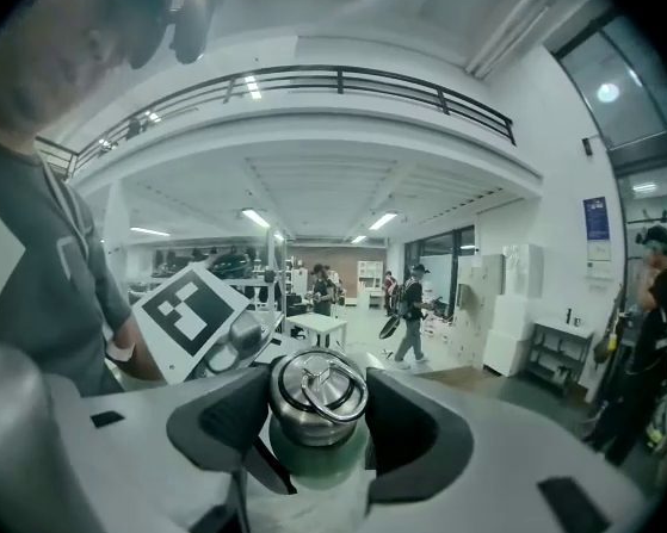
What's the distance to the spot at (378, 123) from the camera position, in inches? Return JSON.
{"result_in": 55.7}
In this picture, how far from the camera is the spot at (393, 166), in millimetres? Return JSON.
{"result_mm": 2161}
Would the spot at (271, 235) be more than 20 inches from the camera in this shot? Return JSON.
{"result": true}
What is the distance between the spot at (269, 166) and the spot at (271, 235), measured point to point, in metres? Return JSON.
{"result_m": 1.348}
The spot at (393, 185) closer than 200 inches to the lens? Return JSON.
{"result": true}
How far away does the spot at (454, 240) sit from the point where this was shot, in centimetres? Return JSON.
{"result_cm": 385.6}
